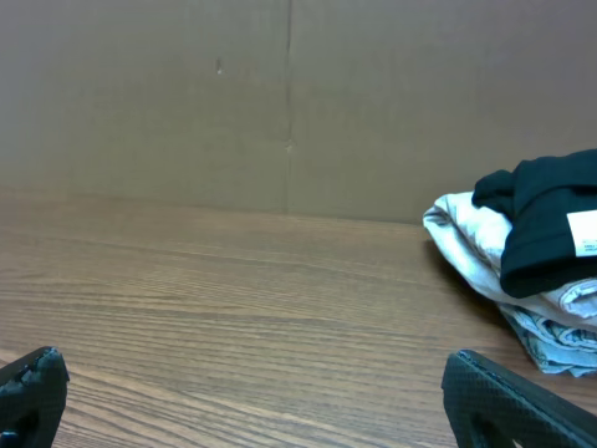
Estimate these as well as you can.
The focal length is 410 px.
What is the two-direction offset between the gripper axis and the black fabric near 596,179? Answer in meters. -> Right by 0.285 meters, down by 0.035 meters
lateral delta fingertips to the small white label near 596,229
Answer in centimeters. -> Right by 23.5 centimeters
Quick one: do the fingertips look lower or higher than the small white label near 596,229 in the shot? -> Lower
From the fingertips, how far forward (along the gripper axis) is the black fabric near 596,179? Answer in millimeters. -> 250 millimeters
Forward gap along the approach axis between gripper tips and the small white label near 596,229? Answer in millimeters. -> 178 millimeters
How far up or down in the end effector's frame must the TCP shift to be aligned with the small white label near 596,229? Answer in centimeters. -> Down by 4.8 centimeters
